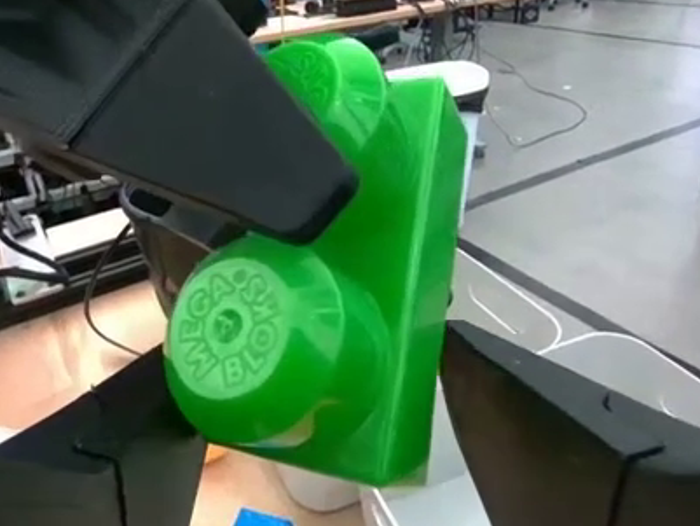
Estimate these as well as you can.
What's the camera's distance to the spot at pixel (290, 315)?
7.0 cm.
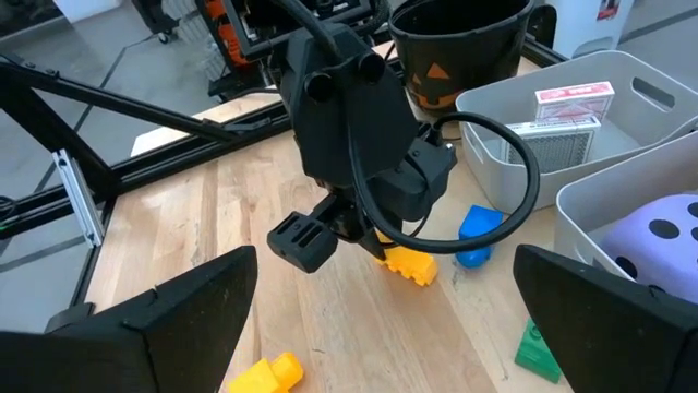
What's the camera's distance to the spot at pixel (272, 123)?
58.9 cm.
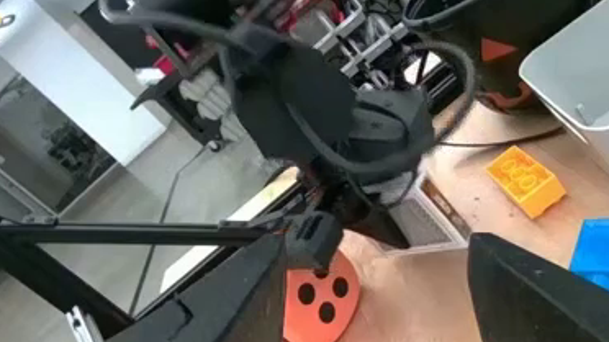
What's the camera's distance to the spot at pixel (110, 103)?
495.2 cm.
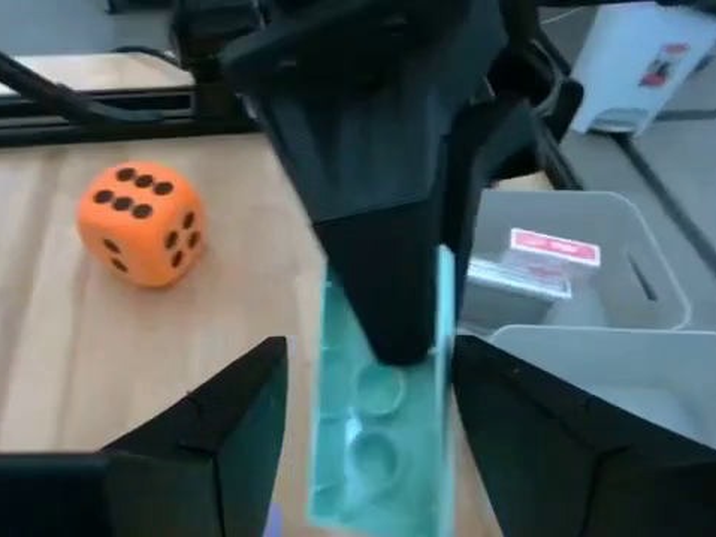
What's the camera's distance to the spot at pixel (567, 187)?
53.0 cm.
